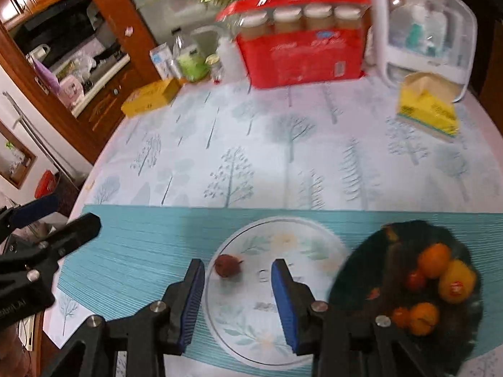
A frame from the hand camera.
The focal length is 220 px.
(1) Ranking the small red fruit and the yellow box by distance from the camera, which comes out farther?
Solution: the yellow box
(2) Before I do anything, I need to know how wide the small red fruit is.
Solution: roughly 0.03 meters
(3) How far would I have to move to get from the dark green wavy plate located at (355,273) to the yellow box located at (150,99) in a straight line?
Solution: roughly 0.64 meters
